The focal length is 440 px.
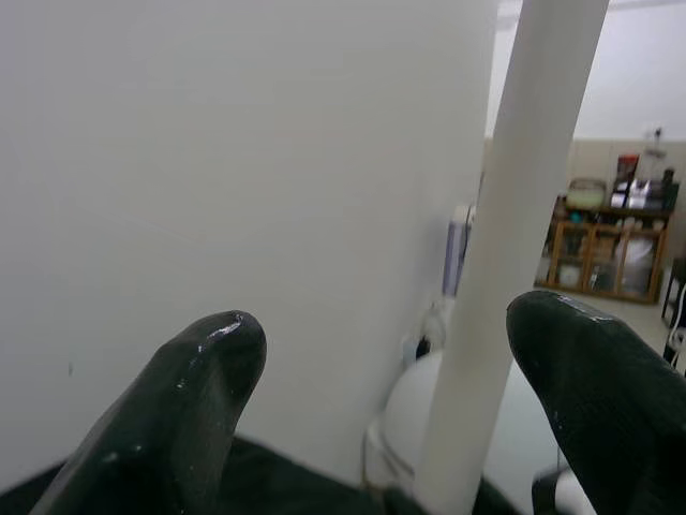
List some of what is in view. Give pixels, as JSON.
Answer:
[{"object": "leg", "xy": [513, 214]}]

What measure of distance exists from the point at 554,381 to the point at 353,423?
3.206 ft

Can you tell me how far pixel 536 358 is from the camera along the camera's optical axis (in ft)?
0.296

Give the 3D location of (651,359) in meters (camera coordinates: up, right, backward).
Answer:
(-0.016, 0.047, -0.068)

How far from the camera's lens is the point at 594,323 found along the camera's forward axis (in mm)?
77

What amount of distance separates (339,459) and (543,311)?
983 mm

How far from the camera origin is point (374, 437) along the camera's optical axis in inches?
42.55

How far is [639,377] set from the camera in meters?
0.066

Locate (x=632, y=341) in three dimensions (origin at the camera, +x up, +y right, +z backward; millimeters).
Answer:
(-14, 47, -72)

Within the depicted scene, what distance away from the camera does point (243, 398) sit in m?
0.093

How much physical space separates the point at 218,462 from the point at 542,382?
65mm

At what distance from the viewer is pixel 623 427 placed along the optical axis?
6.6 centimetres

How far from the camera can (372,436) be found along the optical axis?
107.5 centimetres

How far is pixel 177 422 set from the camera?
0.063 meters
